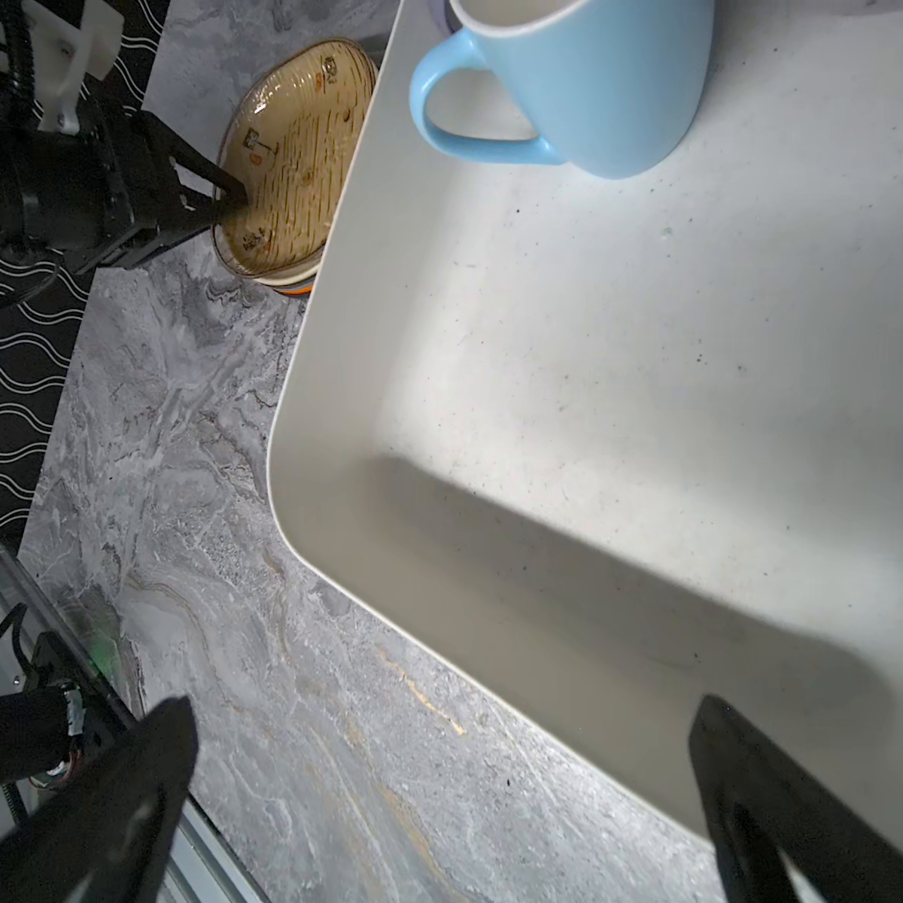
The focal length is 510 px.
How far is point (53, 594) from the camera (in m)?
0.52
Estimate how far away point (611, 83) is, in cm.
17.9
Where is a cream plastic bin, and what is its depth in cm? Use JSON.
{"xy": [682, 392], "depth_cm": 21.4}
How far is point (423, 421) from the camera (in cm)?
28.8
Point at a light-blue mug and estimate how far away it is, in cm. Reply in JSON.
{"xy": [604, 85], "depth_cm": 18.0}
